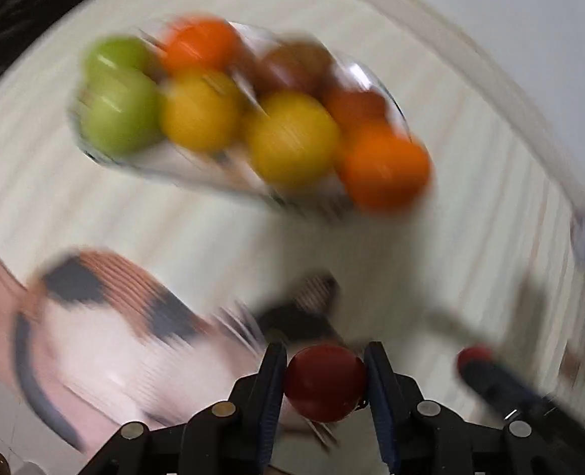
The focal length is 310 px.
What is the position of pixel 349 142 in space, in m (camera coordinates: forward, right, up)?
(0.201, 0.037, 0.065)

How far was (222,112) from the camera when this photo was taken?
183 millimetres

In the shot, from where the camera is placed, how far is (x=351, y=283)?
0.240 meters

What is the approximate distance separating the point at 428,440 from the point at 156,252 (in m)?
0.209

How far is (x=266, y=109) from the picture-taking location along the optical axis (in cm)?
19.2

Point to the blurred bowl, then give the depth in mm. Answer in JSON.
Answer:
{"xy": [370, 79], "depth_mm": 289}

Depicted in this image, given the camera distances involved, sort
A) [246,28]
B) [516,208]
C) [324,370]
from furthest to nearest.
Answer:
[516,208] > [246,28] > [324,370]

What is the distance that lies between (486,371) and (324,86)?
0.213 m

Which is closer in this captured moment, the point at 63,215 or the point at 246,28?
the point at 63,215

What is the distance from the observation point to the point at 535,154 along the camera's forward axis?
13.05 inches

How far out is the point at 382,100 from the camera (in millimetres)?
216

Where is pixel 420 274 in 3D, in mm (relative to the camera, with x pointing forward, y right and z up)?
(255, 112, -32)

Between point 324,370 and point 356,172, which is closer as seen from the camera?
point 324,370

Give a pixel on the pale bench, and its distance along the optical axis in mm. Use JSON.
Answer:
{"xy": [471, 210], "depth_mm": 283}

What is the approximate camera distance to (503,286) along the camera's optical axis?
27.6 cm

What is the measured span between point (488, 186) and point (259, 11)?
0.329m

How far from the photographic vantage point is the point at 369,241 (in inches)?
9.85

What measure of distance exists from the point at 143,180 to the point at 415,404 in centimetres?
23.2

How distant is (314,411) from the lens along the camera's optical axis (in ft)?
0.321

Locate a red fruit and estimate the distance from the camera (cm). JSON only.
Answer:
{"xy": [325, 382], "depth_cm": 9.7}
